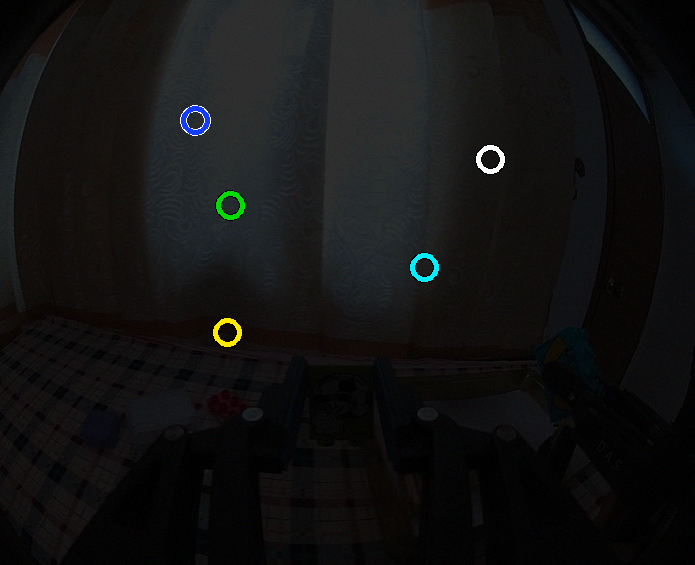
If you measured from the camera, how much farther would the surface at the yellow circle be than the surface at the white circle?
about 9.7cm
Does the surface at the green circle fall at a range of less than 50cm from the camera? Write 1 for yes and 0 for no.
1
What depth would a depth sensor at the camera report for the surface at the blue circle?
about 26.6cm
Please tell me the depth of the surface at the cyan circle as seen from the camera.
about 38.4cm
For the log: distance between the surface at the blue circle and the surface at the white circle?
about 42.9cm
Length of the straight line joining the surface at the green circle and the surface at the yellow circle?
about 20.3cm
